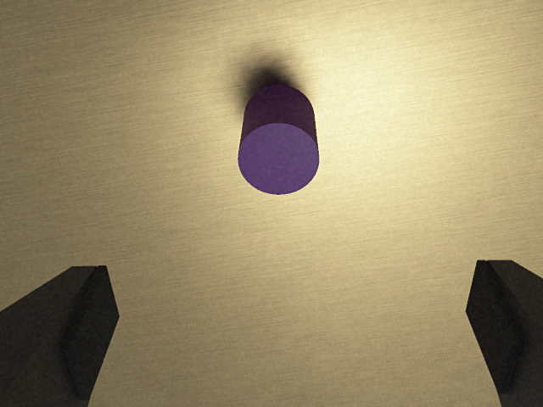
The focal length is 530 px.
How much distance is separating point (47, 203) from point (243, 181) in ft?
0.28

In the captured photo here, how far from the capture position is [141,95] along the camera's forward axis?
0.679 ft

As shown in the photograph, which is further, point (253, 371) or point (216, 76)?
point (253, 371)

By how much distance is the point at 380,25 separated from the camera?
190 millimetres

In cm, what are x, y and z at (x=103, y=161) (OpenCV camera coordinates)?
(-7.0, -1.7, 22.4)

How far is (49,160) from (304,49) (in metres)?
0.12

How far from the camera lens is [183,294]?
0.868 feet

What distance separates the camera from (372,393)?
0.31 metres

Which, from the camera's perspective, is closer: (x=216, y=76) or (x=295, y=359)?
(x=216, y=76)

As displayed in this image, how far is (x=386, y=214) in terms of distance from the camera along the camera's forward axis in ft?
0.77

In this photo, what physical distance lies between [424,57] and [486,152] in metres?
0.05

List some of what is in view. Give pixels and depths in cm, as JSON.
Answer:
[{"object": "cylinder", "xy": [278, 141], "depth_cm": 17.8}]

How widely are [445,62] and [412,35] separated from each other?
17mm

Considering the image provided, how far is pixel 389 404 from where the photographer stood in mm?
311

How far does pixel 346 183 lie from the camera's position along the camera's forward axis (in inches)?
8.94

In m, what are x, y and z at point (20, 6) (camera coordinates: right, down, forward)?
(-0.088, -0.069, 0.190)

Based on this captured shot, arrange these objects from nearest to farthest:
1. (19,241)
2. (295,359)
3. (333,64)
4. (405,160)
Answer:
1. (333,64)
2. (405,160)
3. (19,241)
4. (295,359)

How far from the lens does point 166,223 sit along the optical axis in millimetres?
241
